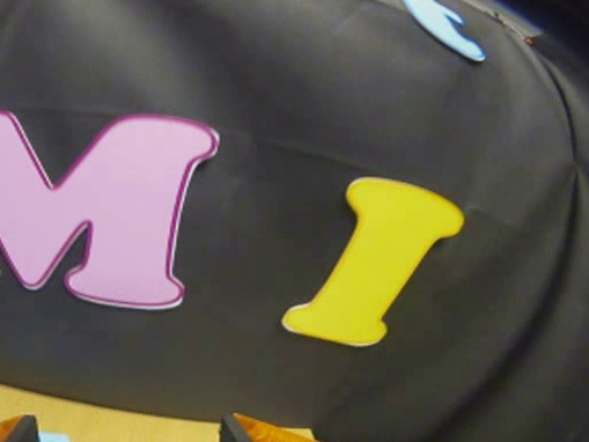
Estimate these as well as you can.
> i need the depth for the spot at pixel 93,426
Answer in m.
0.483
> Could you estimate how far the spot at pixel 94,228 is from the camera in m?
0.382
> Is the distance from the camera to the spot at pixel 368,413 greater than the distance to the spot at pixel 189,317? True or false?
True
